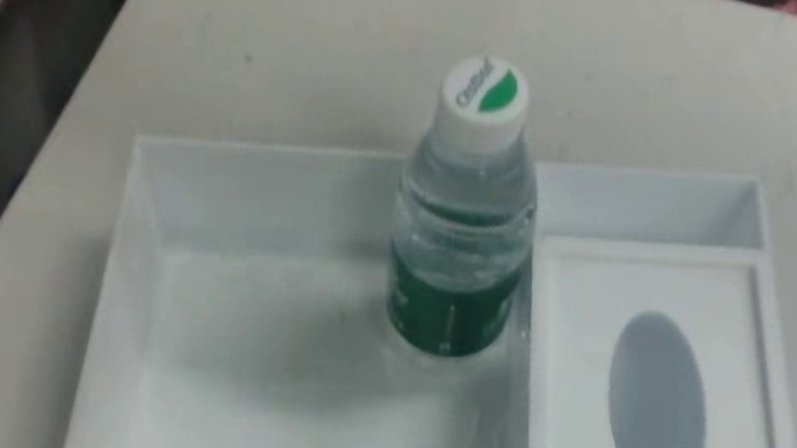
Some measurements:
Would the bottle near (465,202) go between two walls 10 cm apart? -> yep
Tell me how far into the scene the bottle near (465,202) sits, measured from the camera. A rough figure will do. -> approximately 0.41 m
